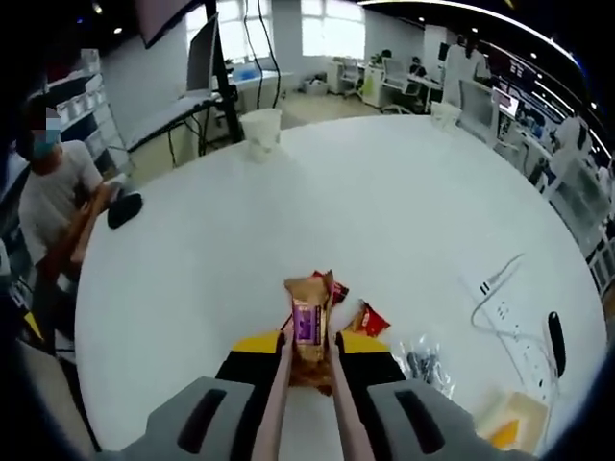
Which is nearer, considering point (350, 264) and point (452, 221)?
point (350, 264)

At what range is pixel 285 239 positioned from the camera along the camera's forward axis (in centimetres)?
23.3

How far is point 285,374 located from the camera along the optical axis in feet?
0.23

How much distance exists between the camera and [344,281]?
0.650ft

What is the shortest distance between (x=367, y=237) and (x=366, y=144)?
24.7 centimetres

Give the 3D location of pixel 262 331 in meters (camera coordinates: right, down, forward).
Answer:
(-0.044, 0.086, 0.169)

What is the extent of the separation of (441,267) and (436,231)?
56 millimetres

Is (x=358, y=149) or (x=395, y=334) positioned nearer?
(x=395, y=334)

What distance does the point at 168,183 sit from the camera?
0.33 m

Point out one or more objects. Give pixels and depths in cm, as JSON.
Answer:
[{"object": "brown snack packet", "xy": [308, 325], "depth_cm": 12.3}]

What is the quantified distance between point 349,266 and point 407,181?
0.20 metres

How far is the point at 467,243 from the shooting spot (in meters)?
0.22

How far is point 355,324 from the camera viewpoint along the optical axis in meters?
0.16

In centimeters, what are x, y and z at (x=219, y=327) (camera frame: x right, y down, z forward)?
(-8.8, 8.6, 17.0)

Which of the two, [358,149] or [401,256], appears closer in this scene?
[401,256]

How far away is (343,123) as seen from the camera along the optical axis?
1.495 ft

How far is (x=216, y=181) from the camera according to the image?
1.041 ft

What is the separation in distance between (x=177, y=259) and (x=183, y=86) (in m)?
3.16
